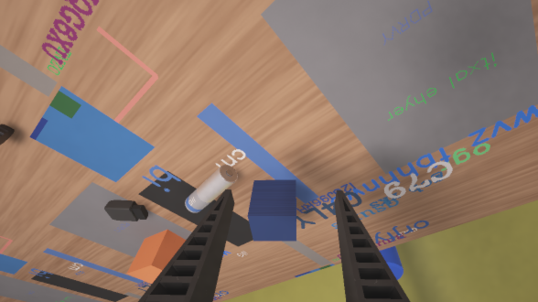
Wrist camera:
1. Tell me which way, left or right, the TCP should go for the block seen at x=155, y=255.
left
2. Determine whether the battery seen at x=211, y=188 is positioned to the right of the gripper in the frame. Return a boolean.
false
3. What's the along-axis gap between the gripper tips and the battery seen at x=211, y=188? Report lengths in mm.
63 millimeters
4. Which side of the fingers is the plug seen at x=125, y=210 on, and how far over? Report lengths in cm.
left 18.8 centimeters
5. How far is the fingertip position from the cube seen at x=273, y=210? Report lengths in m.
0.086 meters
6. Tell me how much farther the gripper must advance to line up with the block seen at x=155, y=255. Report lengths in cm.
4.9 centimeters
